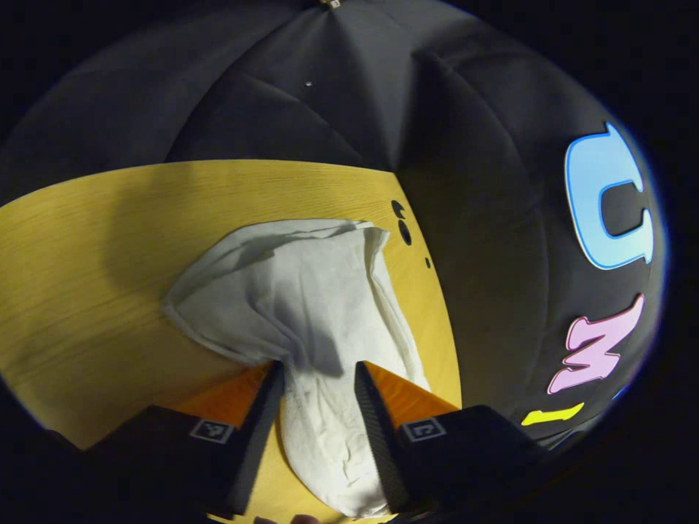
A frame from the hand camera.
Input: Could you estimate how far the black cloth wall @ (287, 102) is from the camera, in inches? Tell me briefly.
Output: Seen from the camera, the black cloth wall @ (287, 102) lies at a depth of 14.1 in.
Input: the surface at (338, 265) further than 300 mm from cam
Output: No.
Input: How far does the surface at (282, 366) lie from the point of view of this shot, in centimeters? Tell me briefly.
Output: The surface at (282, 366) has a depth from the camera of 11.9 cm.
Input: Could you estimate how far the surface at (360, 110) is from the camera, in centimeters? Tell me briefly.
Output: In camera coordinates, the surface at (360, 110) has a depth of 39.9 cm.
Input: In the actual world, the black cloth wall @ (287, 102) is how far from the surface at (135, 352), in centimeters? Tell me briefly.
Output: The estimated distance from the surface at (135, 352) to the black cloth wall @ (287, 102) is 51.3 cm.
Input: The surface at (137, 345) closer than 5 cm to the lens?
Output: No.
